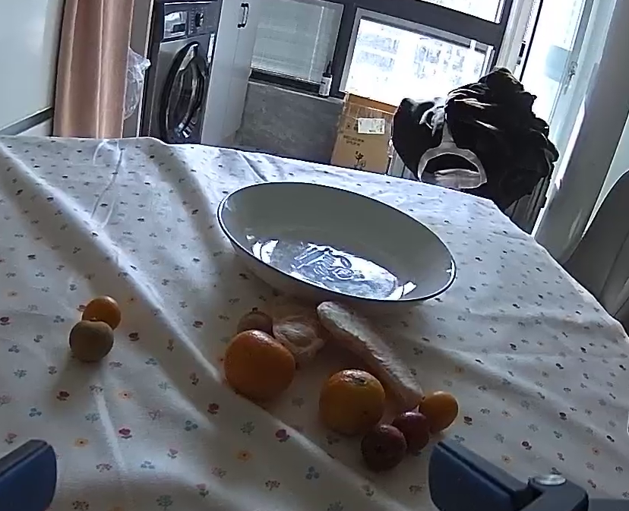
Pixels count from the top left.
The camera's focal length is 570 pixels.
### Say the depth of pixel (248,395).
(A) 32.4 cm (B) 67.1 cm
(A)

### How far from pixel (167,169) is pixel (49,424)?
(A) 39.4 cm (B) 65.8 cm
(A)

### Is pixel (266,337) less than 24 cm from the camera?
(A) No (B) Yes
(A)

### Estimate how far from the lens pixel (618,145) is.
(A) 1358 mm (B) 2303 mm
(A)

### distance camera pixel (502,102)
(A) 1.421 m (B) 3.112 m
(A)

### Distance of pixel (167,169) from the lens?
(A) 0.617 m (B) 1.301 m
(A)

